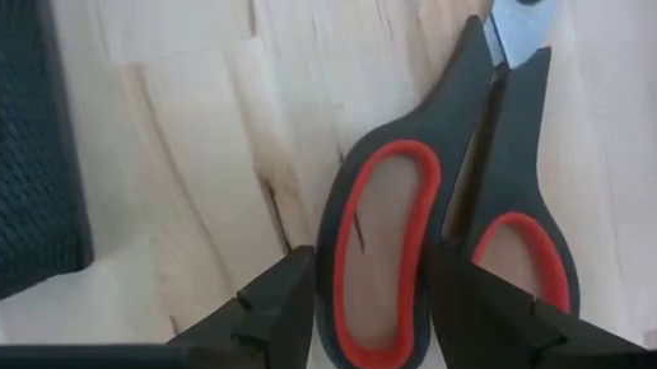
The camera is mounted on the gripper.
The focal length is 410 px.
is the surface at (413, 36) further away than 5.4 cm from cam
Write 1 for yes and 0 for no.
1

Compute the depth of the surface at (8, 222) in camera coordinates.
9.3 cm.

Find the distance between the surface at (85, 52) and the camera.
10.4 cm.

How far does the surface at (560, 244) lie from the point of view of this shot?
10.6 cm.

Could you estimate how far the surface at (148, 69) is from the camera?
10.5 cm.

Would you say the surface at (348, 14) lies more than 5.7 cm from where the camera is? Write 1 for yes and 0 for no.
1

